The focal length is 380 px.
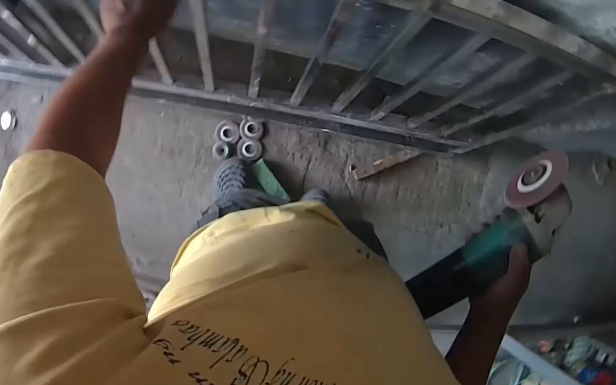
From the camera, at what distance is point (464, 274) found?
43.5 centimetres

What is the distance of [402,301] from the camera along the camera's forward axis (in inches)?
13.15

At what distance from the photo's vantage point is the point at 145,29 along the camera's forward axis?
16.31 inches

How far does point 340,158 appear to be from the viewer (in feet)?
4.316

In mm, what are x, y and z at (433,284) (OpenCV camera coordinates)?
(163, 121, 467)

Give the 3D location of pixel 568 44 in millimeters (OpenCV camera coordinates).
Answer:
(556, -270, 611)

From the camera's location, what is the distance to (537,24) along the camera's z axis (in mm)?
595

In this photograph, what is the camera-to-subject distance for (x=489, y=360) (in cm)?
41.9

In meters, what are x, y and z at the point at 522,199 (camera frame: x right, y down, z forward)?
(0.257, 0.017, 0.404)

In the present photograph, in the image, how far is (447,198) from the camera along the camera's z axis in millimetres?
1403

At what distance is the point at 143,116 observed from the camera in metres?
1.147

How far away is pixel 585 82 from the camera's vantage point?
75.5 centimetres
